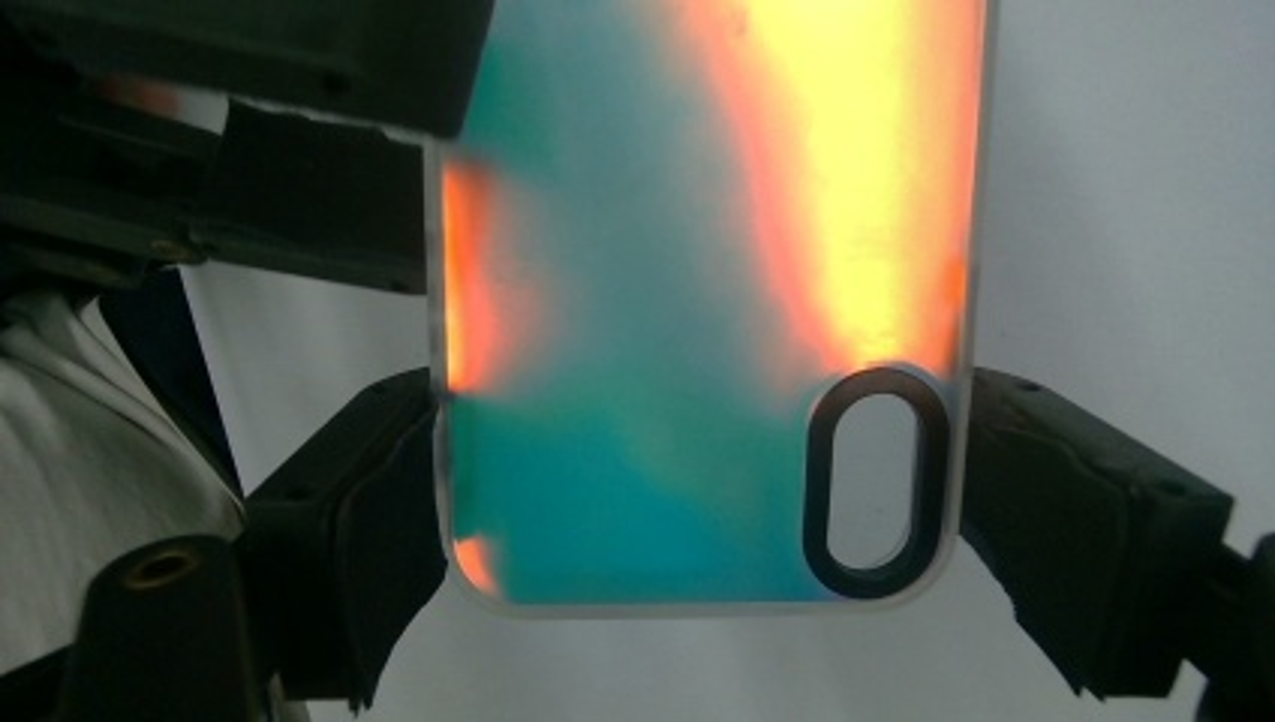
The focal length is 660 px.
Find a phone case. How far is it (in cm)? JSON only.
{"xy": [702, 254], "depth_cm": 8.1}
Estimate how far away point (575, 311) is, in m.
0.08
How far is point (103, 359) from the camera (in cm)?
27.5
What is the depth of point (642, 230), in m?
0.08
